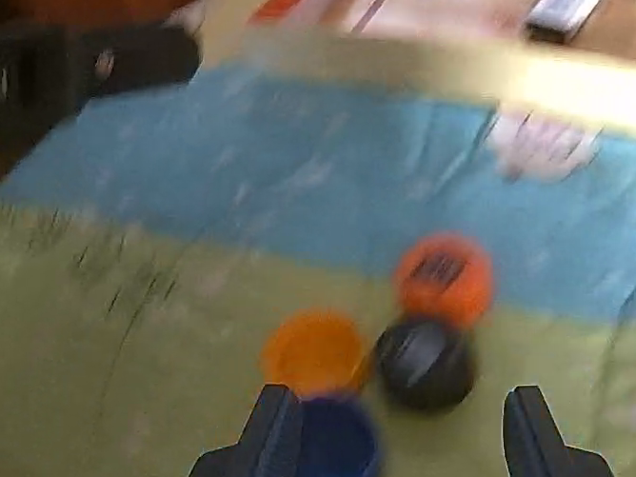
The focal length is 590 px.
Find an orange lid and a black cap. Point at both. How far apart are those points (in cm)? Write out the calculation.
Orange lid: pixel (315, 351), depth ≈ 17.3 cm
Black cap: pixel (425, 364), depth ≈ 16.4 cm
Offset in the image plane ≈ 3.2 cm
Depth offset = 17.3 - 16.4 = 0.9 cm
Distance = √(offset in the image plane² + depth offset²) = √(3.2² + 0.9²) = 3.3 cm
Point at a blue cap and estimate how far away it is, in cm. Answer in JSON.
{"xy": [337, 449], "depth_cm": 15.3}
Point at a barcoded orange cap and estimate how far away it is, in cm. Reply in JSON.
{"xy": [444, 275], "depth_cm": 18.4}
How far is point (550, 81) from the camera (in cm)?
23.6
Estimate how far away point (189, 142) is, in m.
0.267
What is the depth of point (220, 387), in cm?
17.9
